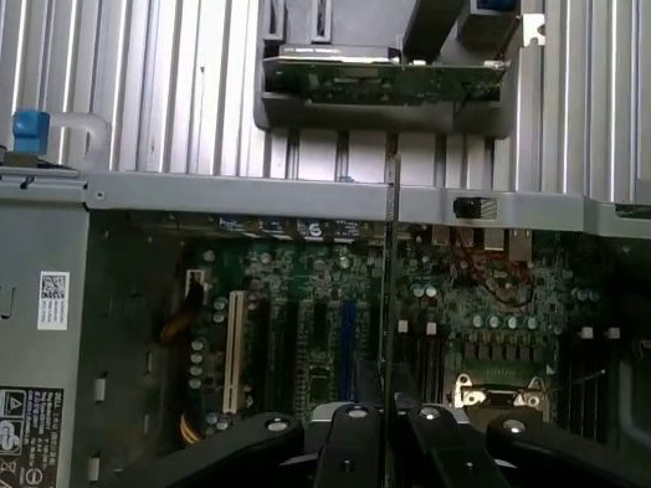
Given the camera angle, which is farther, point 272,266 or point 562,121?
point 562,121

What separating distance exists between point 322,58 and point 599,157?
0.807 feet

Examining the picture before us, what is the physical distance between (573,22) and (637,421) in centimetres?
32.1

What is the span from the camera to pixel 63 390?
219 millimetres

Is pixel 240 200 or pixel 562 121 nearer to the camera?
pixel 240 200

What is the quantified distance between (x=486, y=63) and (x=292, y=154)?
0.16m

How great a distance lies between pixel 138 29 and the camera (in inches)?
15.65

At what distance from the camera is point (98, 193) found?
0.717ft

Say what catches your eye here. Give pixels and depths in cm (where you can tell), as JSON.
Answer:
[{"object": "ram", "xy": [390, 267]}, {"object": "motherboard", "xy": [307, 306], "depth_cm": 36.7}]

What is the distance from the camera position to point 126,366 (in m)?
0.27

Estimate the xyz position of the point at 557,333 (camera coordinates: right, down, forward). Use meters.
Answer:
(0.172, 0.067, 0.357)

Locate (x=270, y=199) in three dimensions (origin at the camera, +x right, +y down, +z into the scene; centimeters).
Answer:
(-2.4, -2.0, 21.7)

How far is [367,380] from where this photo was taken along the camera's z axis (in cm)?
13.8

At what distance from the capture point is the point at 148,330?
0.30 metres

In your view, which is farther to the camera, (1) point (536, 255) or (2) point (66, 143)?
(2) point (66, 143)

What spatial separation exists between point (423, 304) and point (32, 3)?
394 mm

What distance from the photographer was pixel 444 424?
0.353 ft

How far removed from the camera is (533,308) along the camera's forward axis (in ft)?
1.20
